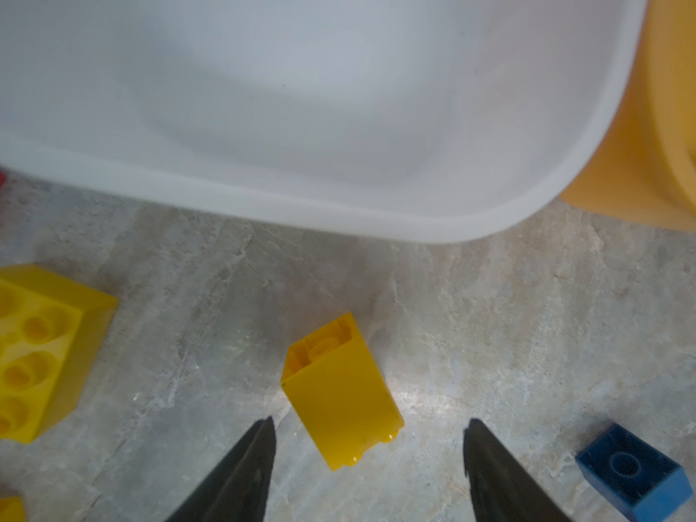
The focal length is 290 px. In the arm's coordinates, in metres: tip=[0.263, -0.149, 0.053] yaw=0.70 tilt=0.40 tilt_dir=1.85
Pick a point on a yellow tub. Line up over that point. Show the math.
Yellow tub: at (649, 178)
Spot straight below the gripper: (359, 411)
Error right in the picture ≈ 0.082 m
Error up in the picture ≈ 0.075 m
Picture right, in the arm's axes = (cos(yaw), sin(yaw)) = (cos(0.70), sin(0.70)) = (0.765, 0.644)
Picture up, in the arm's axes = (-sin(yaw), cos(yaw)) = (-0.644, 0.765)
Move = error right · picture right + error up · picture up = 0.082 · (0.765, 0.644) + 0.075 · (-0.644, 0.765) = (0.014, 0.110) m
Target = tip + move = (0.263, -0.149) + (0.014, 0.110) = (0.277, -0.039) m
Length of the move = √(0.014² + 0.110²) = 0.111 m
Already lined up (within 0.02 m)? 0.111 ≥ 0.02, so no
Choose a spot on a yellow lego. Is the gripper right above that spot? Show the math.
Yellow lego: at (336, 390)
Spot straight below the gripper: (359, 411)
Error right in the picture ≈ -0.009 m
Error up in the picture ≈ 0.008 m
Picture right, in the arm's axes = (cos(yaw), sin(yaw)) = (cos(0.70), sin(0.70)) = (0.765, 0.644)
Picture up, in the arm's axes = (-sin(yaw), cos(yaw)) = (-0.644, 0.765)
Move = error right · picture right + error up · picture up = -0.009 · (0.765, 0.644) + 0.008 · (-0.644, 0.765) = (-0.012, 0.000) m
Target = tip + move = (0.263, -0.149) + (-0.012, 0.000) = (0.251, -0.149) m
Length of the move = √((-0.012)² + 0.000²) = 0.012 m
Lined up (within 0.02 m)? 0.012 < 0.02, so yes
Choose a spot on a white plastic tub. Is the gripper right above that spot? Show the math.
White plastic tub: at (411, 120)
Spot straight below the gripper: (359, 411)
Error right in the picture ≈ 0.026 m
Error up in the picture ≈ 0.105 m
Picture right, in the arm's axes = (cos(yaw), sin(yaw)) = (cos(0.70), sin(0.70)) = (0.765, 0.644)
Picture up, in the arm's axes = (-sin(yaw), cos(yaw)) = (-0.644, 0.765)
Move = error right · picture right + error up · picture up = 0.026 · (0.765, 0.644) + 0.105 · (-0.644, 0.765) = (-0.048, 0.097) m
Target = tip + move = (0.263, -0.149) + (-0.048, 0.097) = (0.215, -0.052) m
Length of the move = √((-0.048)² + 0.097²) = 0.108 m
Lined up (within 0.02 m)? 0.108 ≥ 0.02, so no
